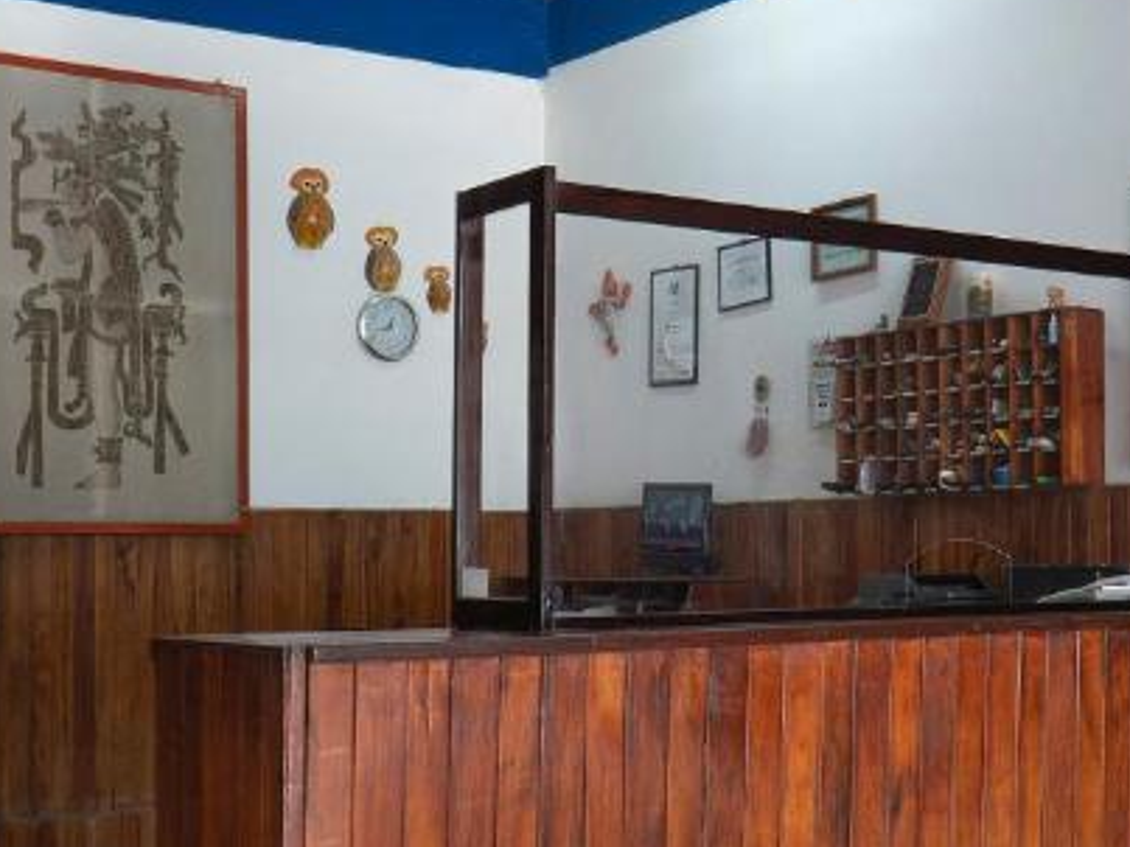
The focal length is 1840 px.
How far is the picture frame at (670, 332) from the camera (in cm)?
346.9
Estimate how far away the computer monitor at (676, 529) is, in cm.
319.3
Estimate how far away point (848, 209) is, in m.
3.73
